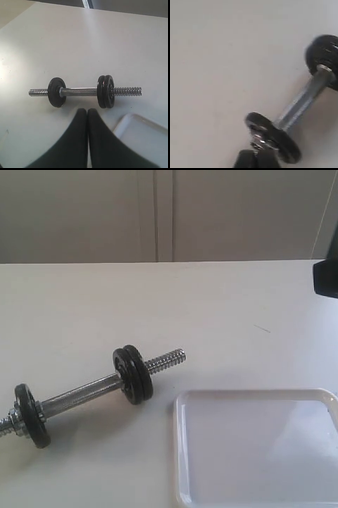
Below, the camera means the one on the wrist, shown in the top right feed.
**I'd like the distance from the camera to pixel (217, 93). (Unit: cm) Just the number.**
50.5

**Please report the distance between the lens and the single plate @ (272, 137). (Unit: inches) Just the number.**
14.8

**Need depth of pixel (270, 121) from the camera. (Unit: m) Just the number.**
0.391

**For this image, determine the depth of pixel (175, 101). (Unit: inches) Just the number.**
19.7

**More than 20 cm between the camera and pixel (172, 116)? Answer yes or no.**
Yes

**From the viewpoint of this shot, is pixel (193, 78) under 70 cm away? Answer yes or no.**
Yes

